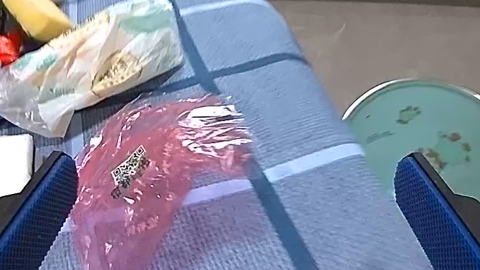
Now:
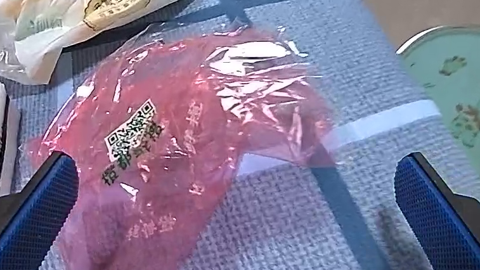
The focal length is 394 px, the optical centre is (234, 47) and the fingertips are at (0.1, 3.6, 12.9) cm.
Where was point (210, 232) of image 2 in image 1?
[185, 238]
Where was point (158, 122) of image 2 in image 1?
[147, 161]
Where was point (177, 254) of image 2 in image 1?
[161, 252]
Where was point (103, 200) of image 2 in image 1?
[108, 215]
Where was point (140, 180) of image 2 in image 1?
[135, 199]
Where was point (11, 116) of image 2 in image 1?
[36, 160]
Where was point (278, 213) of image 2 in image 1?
[233, 225]
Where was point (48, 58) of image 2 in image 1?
[64, 117]
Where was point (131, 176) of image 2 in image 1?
[129, 196]
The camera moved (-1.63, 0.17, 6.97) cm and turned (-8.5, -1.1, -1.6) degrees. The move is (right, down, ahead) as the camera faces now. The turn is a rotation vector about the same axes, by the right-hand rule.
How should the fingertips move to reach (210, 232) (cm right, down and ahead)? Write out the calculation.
Same point in image 1: (185, 238)
Lens distortion: too large to triangulate
Estimated depth ~ 14.1 cm
Right of the camera ~ -0.9 cm
Down from the camera ~ 7.2 cm
Offset = (right, down, depth) - fingertips = (-0.9, 7.2, 14.1) - (0.1, 3.6, 12.9) = (-1.0, 3.6, 1.2) cm
Would the fingertips close on that exact spot? no
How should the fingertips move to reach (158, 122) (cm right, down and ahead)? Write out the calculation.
Same point in image 1: (147, 161)
Lens distortion: too large to triangulate
Estimated depth ~ 14.9 cm
Right of the camera = (x - centre x) * depth / focal length = (158 - 234) * 14.9 / 394 = -2.9 cm
Down from the camera = (y - centre y) * depth / focal length = (122 - 47) * 14.9 / 394 = 2.8 cm
Offset = (right, down, depth) - fingertips = (-2.9, 2.8, 14.9) - (0.1, 3.6, 12.9) = (-3.0, -0.8, 2.0) cm
Would the fingertips close on that exact spot? no
